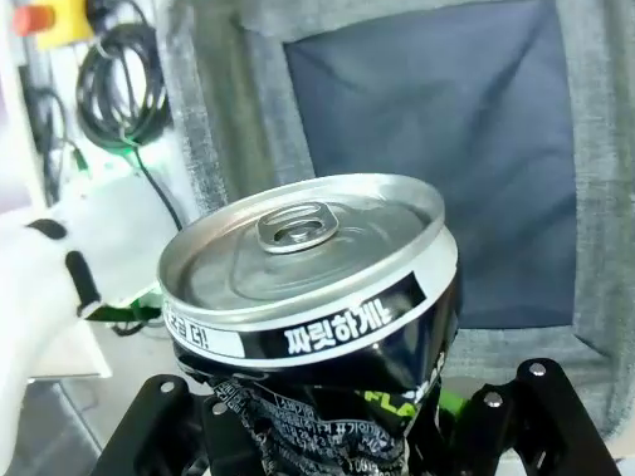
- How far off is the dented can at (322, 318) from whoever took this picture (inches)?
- Maybe 3.2 inches.
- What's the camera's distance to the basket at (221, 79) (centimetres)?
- Maybe 24.2 centimetres.
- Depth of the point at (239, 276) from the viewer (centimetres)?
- That's 9.9 centimetres.
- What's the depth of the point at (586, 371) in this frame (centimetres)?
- It's 24.2 centimetres away.
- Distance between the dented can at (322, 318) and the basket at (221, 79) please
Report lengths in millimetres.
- Roughly 199 millimetres.
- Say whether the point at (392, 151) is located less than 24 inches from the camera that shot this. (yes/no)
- yes
